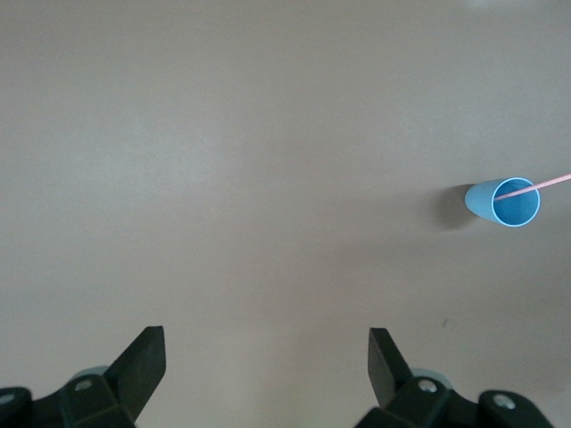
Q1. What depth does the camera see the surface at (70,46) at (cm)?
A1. 59.2

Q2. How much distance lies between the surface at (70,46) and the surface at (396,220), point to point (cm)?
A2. 65.4

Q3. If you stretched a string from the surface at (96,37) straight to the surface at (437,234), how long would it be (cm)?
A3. 70.3

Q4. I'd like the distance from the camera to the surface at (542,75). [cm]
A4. 61.9

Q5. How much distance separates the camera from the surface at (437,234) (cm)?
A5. 64.7

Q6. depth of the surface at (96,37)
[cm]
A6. 59.2

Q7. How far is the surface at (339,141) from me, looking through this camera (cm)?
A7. 62.3

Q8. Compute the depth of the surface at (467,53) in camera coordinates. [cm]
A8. 61.1

